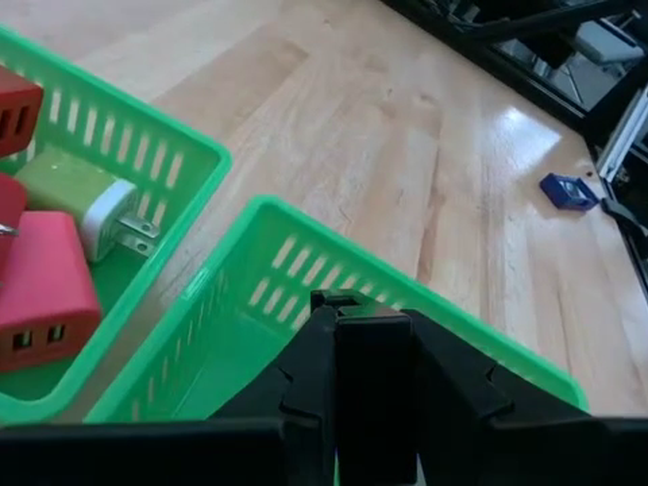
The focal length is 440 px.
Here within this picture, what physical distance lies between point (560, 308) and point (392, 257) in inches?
5.77

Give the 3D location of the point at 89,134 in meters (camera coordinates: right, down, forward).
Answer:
(-0.091, -0.042, 0.170)

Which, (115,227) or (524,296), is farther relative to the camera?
(524,296)

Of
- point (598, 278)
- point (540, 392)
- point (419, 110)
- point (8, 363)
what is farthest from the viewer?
point (419, 110)

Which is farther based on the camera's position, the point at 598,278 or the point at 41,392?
the point at 598,278

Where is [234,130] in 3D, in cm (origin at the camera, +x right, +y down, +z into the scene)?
(-5.6, -7.0, 27.3)

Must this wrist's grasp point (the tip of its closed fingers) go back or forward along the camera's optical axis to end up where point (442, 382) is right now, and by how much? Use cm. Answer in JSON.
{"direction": "back", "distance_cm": 3.8}

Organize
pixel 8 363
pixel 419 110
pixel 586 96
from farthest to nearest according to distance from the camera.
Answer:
1. pixel 586 96
2. pixel 419 110
3. pixel 8 363

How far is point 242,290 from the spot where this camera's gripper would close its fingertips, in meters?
0.085

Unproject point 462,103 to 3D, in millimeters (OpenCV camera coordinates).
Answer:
(155, -157, 490)

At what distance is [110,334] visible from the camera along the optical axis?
0.354 ft

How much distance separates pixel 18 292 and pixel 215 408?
78 millimetres

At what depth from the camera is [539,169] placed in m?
0.475

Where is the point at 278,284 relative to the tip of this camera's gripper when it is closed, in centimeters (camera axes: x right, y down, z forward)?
(-2.9, -0.4, 6.8)

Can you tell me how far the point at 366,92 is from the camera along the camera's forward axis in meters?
0.393

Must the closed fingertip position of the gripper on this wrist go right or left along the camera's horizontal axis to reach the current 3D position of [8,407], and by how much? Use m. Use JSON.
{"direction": "left", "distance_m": 0.077}

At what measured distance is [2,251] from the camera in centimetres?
11.8

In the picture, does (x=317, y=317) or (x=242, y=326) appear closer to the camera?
(x=317, y=317)

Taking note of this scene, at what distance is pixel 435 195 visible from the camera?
33.6cm

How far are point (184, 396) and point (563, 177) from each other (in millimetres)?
425

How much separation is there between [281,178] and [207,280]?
0.138 m

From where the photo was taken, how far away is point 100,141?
169 millimetres

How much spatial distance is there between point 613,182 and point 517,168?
1.076 ft

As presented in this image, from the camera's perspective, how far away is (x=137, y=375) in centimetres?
10.8

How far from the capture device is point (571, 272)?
1.182 feet

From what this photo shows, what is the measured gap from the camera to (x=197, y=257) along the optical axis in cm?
20.2

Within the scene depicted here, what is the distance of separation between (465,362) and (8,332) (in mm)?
120
